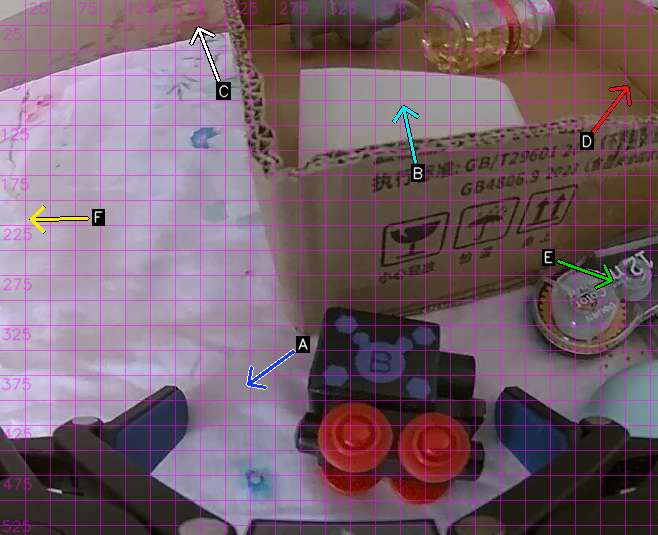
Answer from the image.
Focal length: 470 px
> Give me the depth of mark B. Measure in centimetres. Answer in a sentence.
Looking through the camera, mark B is about 15.8 cm away.
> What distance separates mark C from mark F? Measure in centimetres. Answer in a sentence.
A string stretched from mark C to mark F would measure 22.1 cm.
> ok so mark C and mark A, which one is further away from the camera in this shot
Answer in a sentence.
Measured from the camera, the farther of mark C and mark A is mark C.
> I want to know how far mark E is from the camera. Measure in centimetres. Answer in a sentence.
The picture puts mark E at a depth of 15.5 cm.
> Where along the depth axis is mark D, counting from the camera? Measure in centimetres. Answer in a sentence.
The estimated depth of mark D from the camera is 24.6 cm.
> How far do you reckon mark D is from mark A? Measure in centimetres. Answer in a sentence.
A string stretched from mark D to mark A would measure 28.7 cm.
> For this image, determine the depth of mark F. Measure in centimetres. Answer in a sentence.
The distance between the lens and mark F is 20.2 cm.
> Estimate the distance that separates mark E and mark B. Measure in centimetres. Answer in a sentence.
As the crow flies, mark E to mark B is 10.0 cm.
